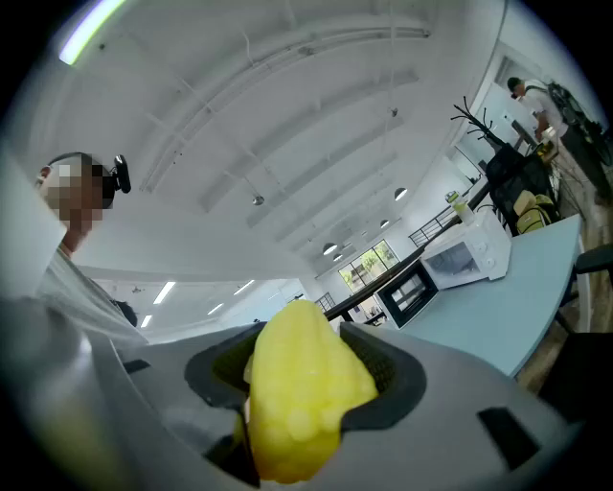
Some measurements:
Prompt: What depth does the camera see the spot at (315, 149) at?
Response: 280 centimetres

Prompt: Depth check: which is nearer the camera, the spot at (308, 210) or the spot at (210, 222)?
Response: the spot at (210, 222)

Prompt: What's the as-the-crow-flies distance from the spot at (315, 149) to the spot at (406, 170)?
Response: 408 centimetres

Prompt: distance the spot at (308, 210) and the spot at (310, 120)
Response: 279 centimetres

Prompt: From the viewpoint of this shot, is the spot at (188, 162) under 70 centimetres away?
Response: no

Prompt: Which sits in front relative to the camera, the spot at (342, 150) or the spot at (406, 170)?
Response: the spot at (342, 150)

